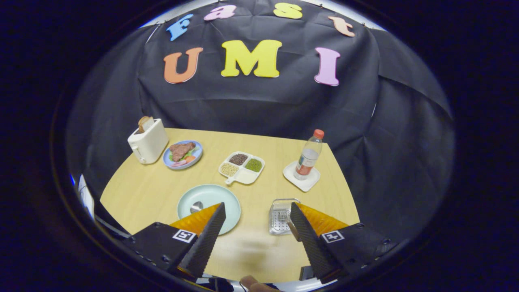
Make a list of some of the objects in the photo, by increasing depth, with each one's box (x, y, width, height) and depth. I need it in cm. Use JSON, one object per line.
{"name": "metal spoon", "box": [190, 201, 13, 13], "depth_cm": 33.5}
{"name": "metal grater", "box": [269, 198, 31, 37], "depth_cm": 34.3}
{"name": "blue plate", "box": [177, 185, 64, 50], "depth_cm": 38.1}
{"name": "plastic bottle", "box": [294, 129, 30, 51], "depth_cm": 39.1}
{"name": "white divided dish", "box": [219, 151, 46, 34], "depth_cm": 46.8}
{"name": "white divided dish", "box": [283, 161, 38, 31], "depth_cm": 48.1}
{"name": "brown steak", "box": [170, 142, 25, 20], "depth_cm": 51.1}
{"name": "blue plate", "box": [163, 140, 40, 30], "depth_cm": 53.2}
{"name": "yellow letter", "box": [221, 40, 61, 37], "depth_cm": 54.1}

